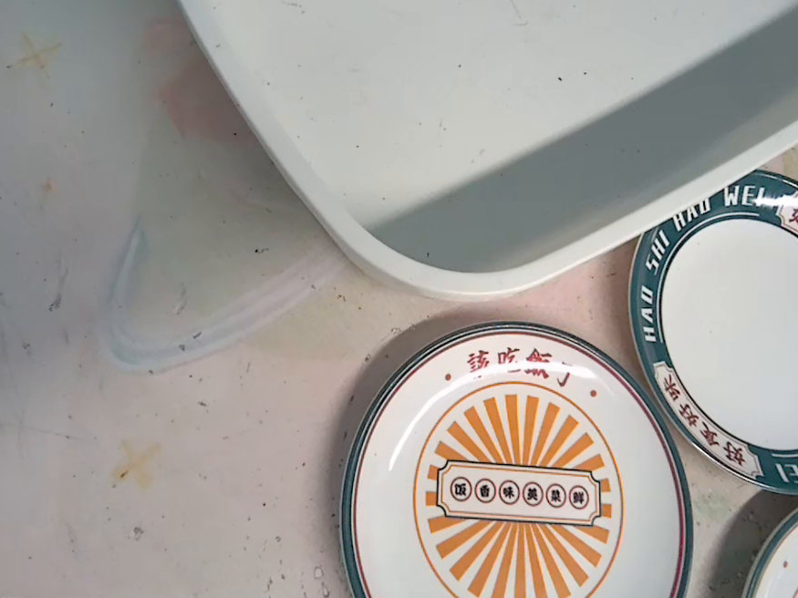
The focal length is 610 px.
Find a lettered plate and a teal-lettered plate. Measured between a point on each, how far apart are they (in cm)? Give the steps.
Lettered plate: pixel (513, 505), depth: about 31.5 cm
Teal-lettered plate: pixel (768, 307), depth: about 37.4 cm
Difference in the image plane: about 18.9 cm
Depth difference = 37.4 - 31.5 = 5.9 cm
Distance = sqrt(difference in the image plane^2 + depth difference^2) = sqrt(18.9^2 + 5.9^2) = 19.8 cm
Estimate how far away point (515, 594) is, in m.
0.305
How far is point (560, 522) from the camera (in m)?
0.317
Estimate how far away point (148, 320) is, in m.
0.311
